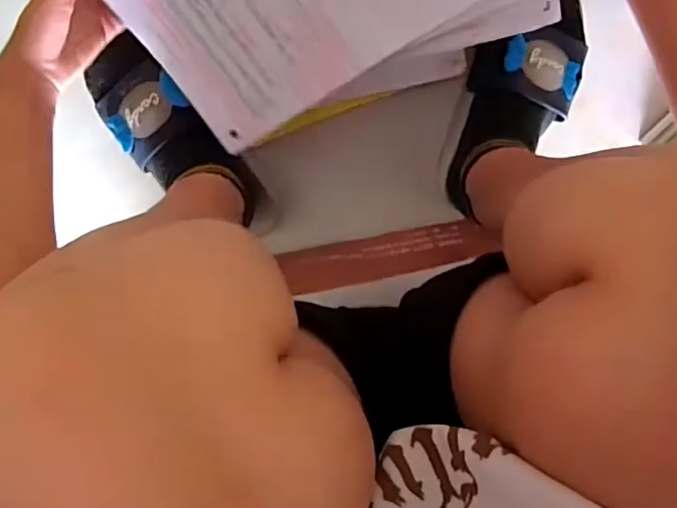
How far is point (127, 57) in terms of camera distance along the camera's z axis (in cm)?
49.9

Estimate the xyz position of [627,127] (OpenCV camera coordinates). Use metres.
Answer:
(0.344, -0.141, 0.665)

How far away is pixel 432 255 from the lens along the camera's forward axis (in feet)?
2.106

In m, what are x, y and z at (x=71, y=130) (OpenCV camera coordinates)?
(-0.329, -0.145, 0.699)

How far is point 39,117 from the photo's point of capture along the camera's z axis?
1.338 ft

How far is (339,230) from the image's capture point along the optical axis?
643mm

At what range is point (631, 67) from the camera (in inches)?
24.98

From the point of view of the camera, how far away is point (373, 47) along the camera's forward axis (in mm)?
465

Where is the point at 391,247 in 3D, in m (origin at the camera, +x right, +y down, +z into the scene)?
(0.057, -0.007, 0.659)

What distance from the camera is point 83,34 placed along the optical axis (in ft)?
1.387

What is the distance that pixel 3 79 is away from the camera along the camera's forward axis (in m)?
0.390

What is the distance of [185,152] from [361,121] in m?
0.177

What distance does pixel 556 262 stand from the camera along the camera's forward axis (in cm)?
24.8
